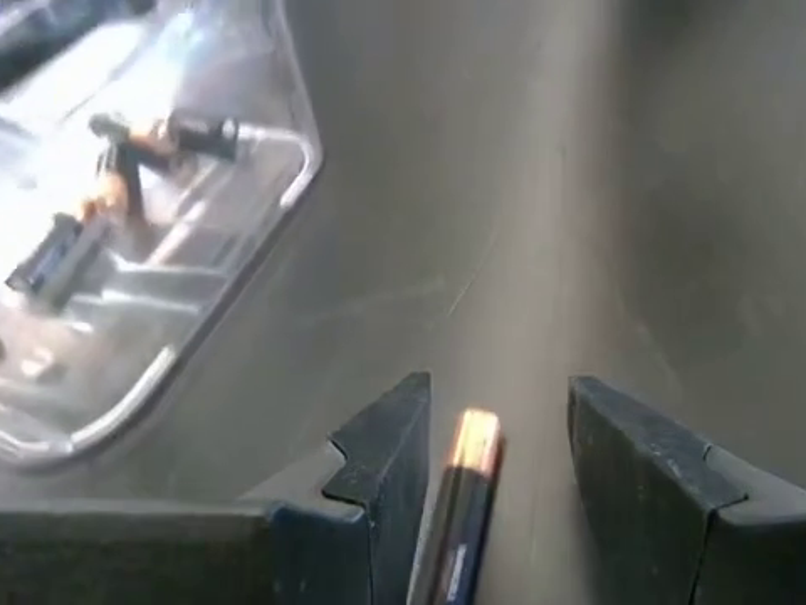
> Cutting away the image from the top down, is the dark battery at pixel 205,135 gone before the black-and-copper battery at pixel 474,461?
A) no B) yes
B) yes
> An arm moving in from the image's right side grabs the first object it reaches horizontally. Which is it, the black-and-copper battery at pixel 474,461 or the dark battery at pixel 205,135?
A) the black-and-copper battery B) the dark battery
A) the black-and-copper battery
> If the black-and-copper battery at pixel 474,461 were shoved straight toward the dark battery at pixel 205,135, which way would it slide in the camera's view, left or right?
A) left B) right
A) left
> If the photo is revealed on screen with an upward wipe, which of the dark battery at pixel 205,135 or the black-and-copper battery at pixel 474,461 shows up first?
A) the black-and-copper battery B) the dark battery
A) the black-and-copper battery
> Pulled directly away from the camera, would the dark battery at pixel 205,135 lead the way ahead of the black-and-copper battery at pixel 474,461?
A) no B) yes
B) yes
